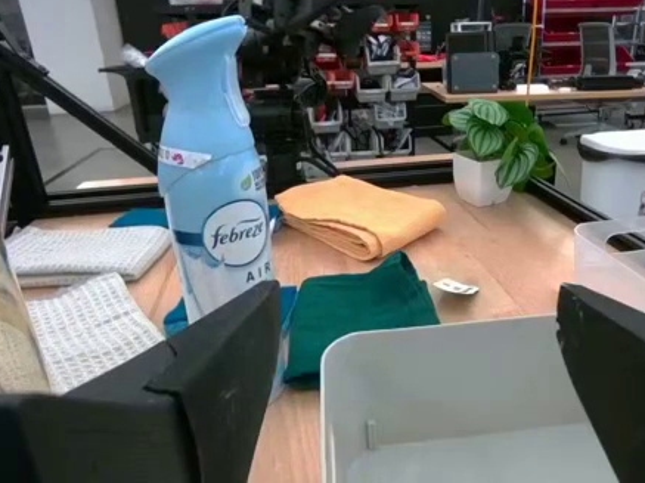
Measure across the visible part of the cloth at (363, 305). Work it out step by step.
True size ≈ 12.4 cm
Opposite edges: (290, 344), (418, 277)
Size in pixels = sqrt((418 - 290)^2 + (344 - 277)^2) = 144 px
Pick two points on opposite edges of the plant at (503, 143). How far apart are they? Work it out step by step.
True size ≈ 12.6 cm
Opposite edges: (479, 98), (523, 182)
Size in pixels = sqrt((523 - 479)^2 + (182 - 98)^2) = 95 px
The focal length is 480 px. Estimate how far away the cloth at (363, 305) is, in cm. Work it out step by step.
Depth = focal length * true size / size in pixels = 480 * 12.4 / 144 = 41.3 cm
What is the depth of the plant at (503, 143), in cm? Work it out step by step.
Depth = focal length * true size / size in pixels = 480 * 12.6 / 95 = 63.7 cm
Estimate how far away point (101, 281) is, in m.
0.462
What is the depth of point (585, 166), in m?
2.195
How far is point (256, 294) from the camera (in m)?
0.097
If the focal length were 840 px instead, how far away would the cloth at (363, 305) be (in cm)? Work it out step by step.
Depth = focal length * true size / size in pixels = 840 * 12.4 / 144 = 72.3 cm
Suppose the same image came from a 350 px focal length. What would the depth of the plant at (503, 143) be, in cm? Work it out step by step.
Depth = focal length * true size / size in pixels = 350 * 12.6 / 95 = 46.4 cm
